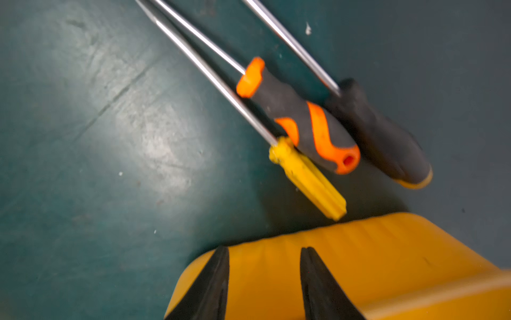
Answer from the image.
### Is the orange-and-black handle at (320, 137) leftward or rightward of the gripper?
Easy: right.

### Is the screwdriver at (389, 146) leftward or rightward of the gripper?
Easy: right.

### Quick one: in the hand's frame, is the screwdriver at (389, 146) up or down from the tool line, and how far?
The TCP, moving up or down in the tool frame to center on the screwdriver at (389, 146), needs to go 4.5 cm up.

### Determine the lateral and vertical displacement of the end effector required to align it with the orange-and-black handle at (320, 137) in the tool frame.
It's 3.0 cm right and 5.3 cm up in the gripper's frame.

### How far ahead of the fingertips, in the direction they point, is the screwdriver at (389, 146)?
About 4.1 cm.

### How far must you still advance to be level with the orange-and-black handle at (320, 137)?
Around 3.1 cm to go.

